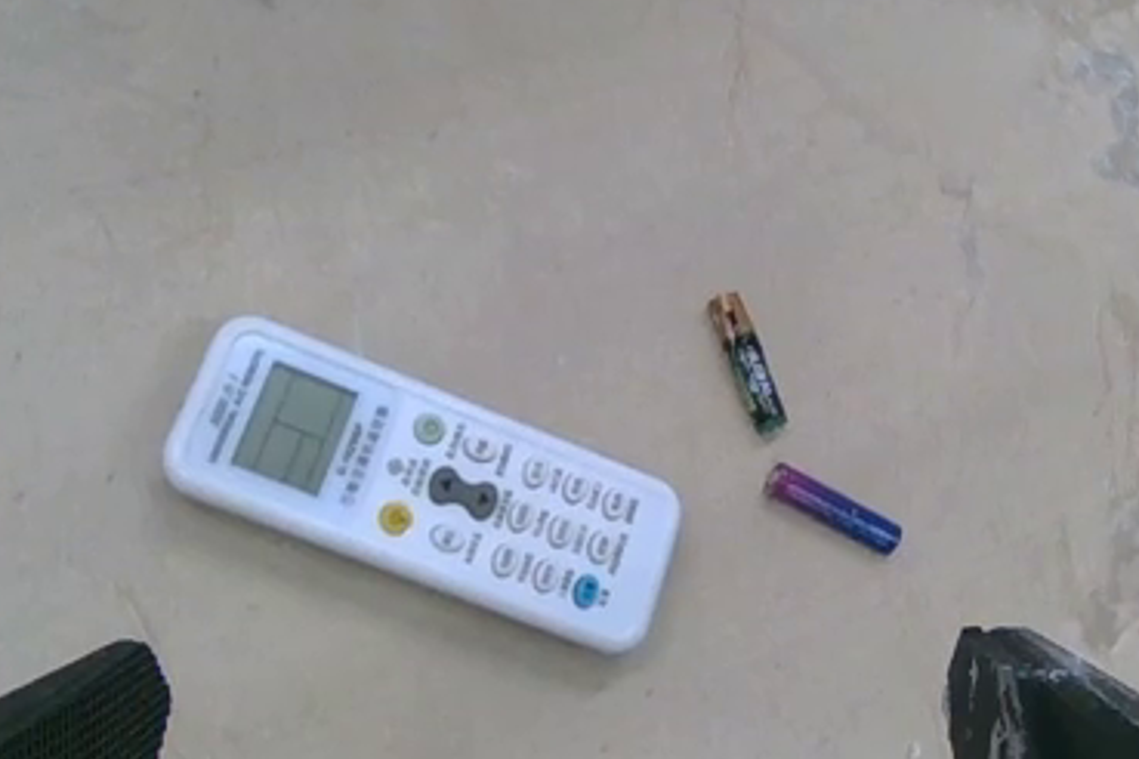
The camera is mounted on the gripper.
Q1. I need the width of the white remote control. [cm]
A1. roughly 4.8cm

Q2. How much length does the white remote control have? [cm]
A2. roughly 13.0cm

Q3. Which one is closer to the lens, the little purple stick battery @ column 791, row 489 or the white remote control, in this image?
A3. the white remote control

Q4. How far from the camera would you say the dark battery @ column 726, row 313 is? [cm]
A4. roughly 39.8cm

